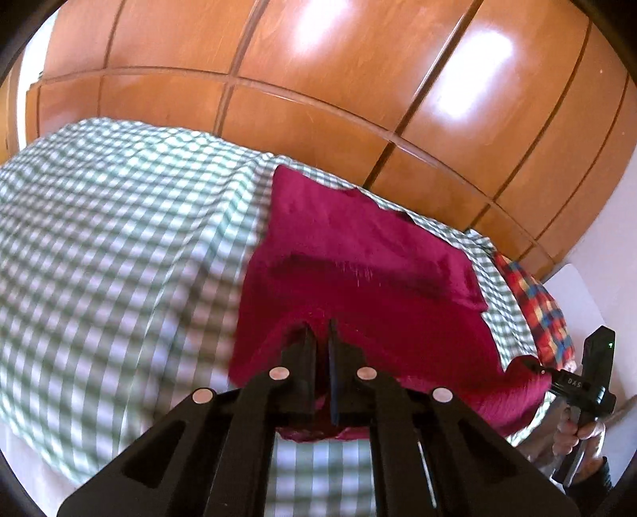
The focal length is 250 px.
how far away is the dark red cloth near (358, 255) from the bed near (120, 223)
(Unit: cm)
approx. 31.2 cm
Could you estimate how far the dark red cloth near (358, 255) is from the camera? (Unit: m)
approx. 0.310 m
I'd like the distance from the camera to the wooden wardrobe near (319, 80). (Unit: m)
approx. 0.406 m
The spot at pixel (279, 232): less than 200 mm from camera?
no
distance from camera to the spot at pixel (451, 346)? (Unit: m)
approx. 0.283 m
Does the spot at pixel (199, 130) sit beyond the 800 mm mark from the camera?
no
